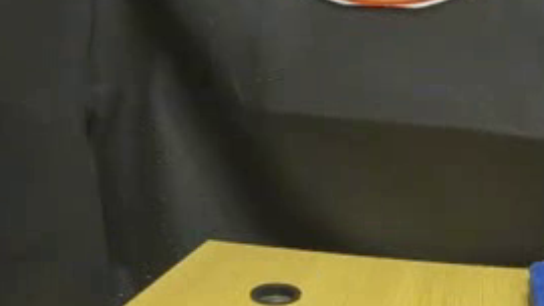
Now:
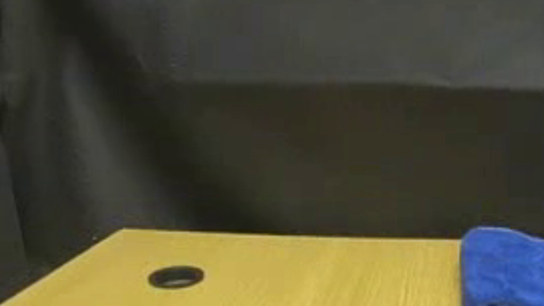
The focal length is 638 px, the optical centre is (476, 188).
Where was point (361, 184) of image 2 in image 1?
[437, 215]
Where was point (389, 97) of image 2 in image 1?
[470, 140]
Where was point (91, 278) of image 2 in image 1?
[192, 290]
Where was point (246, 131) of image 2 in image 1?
[333, 161]
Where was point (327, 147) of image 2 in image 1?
[408, 181]
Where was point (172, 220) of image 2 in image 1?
[258, 237]
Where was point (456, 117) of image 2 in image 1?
[528, 162]
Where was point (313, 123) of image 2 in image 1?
[397, 158]
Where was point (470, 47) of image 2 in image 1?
out of view
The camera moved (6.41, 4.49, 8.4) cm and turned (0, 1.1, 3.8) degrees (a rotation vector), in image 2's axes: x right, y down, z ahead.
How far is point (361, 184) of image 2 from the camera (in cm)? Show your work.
Same point in image 1: (437, 215)
Lens distortion: small
Corrected for the turn = (437, 215) rotated by (0, -1.1, -3.8) degrees = (427, 218)
Disparity in x = 427 − 361 = 66 px
Pixels from centre = 427 − 476 = -49 px
Depth = (focal length × move right − pixels from centre × move ahead) / disparity = (638 × 6.41 − (-49) × 8.4) / 66 = (4089.58 − (-411.6)) / 66 = 4501.18 / 66 = 68.2 cm
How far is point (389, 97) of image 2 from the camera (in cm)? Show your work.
Same point in image 1: (470, 140)
Lens distortion: too large to triangulate
Estimated depth ≈ 64.8 cm
